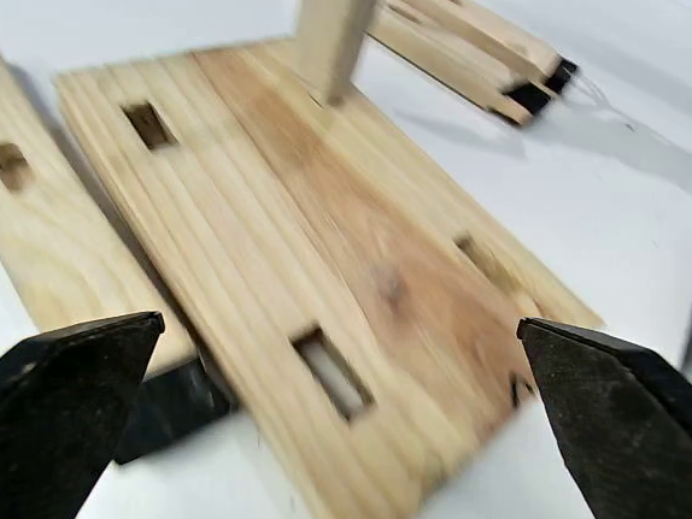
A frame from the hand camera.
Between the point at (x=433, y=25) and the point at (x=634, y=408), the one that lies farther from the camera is the point at (x=433, y=25).
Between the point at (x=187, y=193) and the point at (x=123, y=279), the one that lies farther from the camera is the point at (x=187, y=193).
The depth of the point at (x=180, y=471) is 12.0 cm.
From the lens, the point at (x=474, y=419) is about 13.0 cm away.
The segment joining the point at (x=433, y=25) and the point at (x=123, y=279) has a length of 31.0 cm.
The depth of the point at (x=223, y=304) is 13.7 cm.
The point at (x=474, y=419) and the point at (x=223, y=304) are 10.3 cm apart.
